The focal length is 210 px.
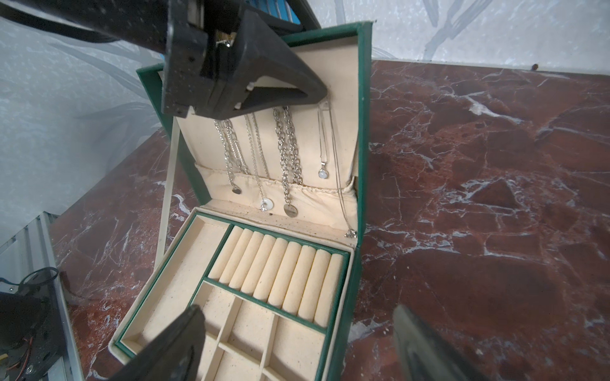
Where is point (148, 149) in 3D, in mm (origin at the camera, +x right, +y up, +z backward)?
(-387, 104, -556)

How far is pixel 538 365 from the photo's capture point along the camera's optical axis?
17.5 cm

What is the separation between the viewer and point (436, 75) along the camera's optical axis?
0.390 m

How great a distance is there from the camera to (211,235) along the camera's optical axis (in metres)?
0.292

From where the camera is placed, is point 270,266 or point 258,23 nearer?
point 258,23

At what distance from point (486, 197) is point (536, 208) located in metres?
0.043

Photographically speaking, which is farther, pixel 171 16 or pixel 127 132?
pixel 127 132

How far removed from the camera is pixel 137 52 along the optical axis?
569 millimetres

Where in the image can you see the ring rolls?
(280, 274)

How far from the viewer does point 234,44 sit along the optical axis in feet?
0.349

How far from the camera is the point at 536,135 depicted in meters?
0.278

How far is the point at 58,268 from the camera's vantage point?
1.352 ft

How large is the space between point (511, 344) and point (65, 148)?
0.867 m

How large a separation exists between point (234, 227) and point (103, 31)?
0.201 meters

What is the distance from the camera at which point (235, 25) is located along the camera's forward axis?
110 millimetres

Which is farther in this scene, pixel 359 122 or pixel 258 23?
pixel 359 122

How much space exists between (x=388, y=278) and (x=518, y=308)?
0.111 meters

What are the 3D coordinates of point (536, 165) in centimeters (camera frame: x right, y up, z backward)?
(28.8, 2.9, -25.8)

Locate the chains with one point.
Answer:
(288, 148)
